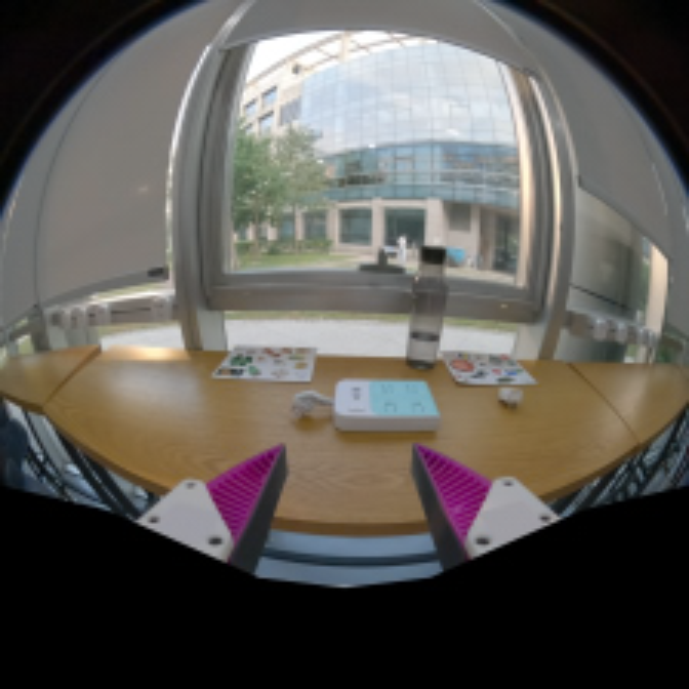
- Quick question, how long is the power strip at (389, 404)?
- roughly 0.153 m
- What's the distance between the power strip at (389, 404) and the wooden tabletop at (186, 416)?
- roughly 0.331 m
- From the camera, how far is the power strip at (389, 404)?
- roughly 0.389 m
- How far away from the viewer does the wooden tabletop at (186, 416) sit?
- roughly 0.379 m
